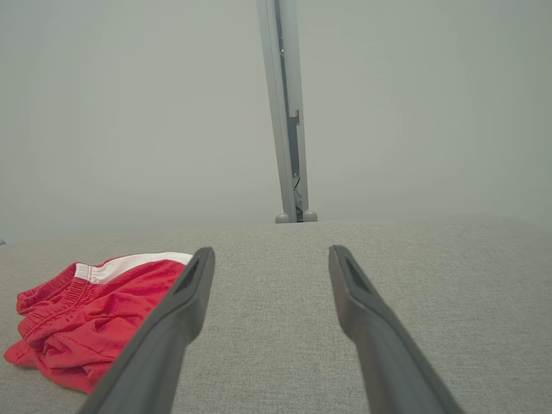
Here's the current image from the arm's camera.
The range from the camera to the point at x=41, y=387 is 23 cm.
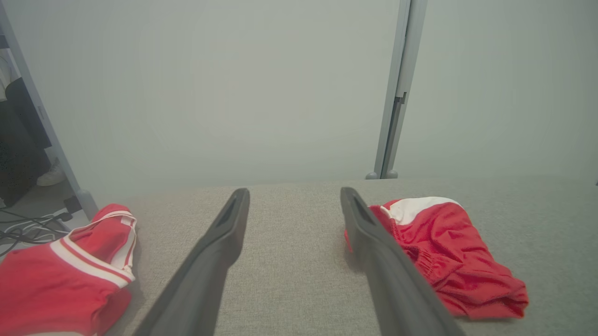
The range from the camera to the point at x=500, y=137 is 77 cm.
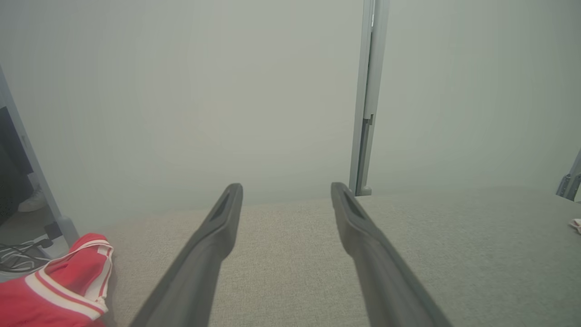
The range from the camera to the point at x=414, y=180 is 84 cm.
